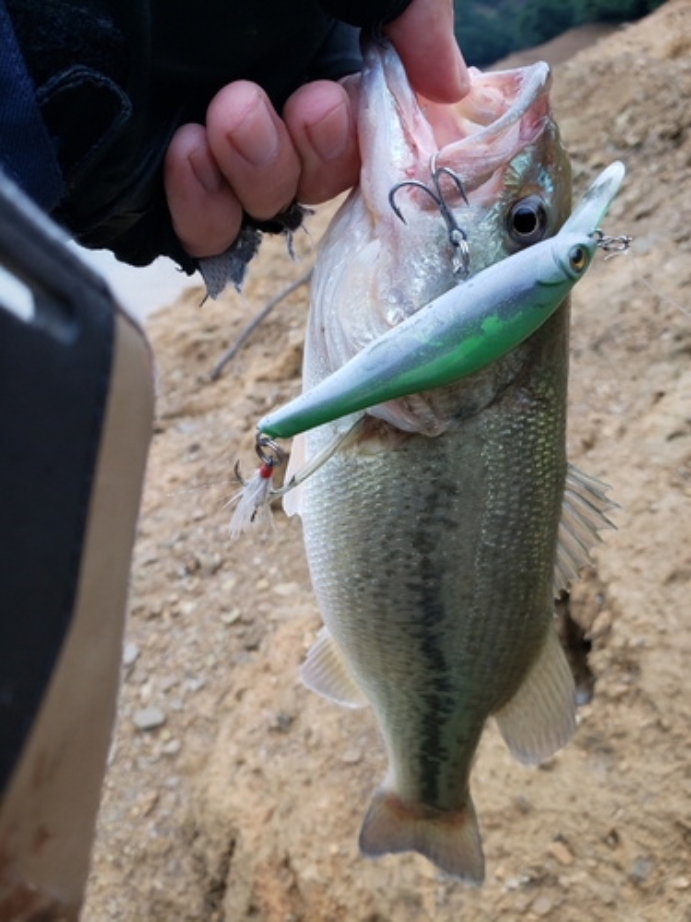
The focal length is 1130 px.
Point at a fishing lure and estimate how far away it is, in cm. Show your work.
Location: (441, 340)
Edges: (231, 524), (621, 181)
Size in the image = √((621 − 231)² + (524 − 181)²) = 519 px
True size ≈ 12.3 cm
Depth = focal length × true size ÷ size in the image = 1130 × 12.3 ÷ 519 = 26.8 cm
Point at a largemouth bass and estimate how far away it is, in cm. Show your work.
Location: (441, 463)
Edges: (448, 869), (478, 72)
Size in the image = √((478 − 448)² + (869 − 72)²) = 798 px
True size ≈ 23.9 cm
Depth = focal length × true size ÷ size in the image = 1130 × 23.9 ÷ 798 = 33.8 cm
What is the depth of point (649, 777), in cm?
42.4
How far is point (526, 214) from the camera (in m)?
0.315
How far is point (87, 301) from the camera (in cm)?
19.7
